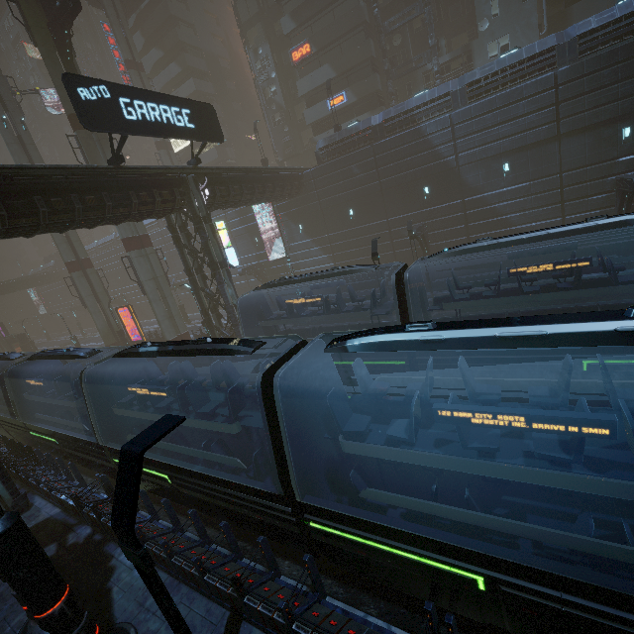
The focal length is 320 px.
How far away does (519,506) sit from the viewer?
19.3 feet

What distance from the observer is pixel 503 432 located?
5.40 m

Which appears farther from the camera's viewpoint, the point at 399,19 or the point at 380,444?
the point at 399,19

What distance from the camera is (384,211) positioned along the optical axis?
27359mm

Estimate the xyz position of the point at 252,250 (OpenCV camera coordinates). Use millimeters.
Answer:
(-7362, -7587, 35969)

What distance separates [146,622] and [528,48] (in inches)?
1266

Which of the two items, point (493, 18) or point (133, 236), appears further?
point (493, 18)

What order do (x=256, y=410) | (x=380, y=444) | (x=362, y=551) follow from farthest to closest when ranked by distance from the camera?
(x=256, y=410), (x=362, y=551), (x=380, y=444)

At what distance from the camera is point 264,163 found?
34062 mm

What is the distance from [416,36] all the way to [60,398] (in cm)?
4341

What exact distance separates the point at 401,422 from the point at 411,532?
67.7 inches

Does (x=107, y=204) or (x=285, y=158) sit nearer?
(x=107, y=204)

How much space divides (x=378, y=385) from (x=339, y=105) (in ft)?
122

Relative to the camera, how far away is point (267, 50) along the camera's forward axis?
37.5 metres

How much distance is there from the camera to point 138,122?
1413cm

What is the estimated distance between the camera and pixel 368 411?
6.94 m

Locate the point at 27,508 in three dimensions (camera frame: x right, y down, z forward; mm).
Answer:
(-11012, 7285, 12047)

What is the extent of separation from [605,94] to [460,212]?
31.9ft

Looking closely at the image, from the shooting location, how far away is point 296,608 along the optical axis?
600 cm

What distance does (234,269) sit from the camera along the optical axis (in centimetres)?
3812

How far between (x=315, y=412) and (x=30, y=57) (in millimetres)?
89041

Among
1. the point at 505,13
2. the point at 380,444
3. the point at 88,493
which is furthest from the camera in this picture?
the point at 505,13

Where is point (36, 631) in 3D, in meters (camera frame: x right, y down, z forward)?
(-6.48, 7.26, 7.32)
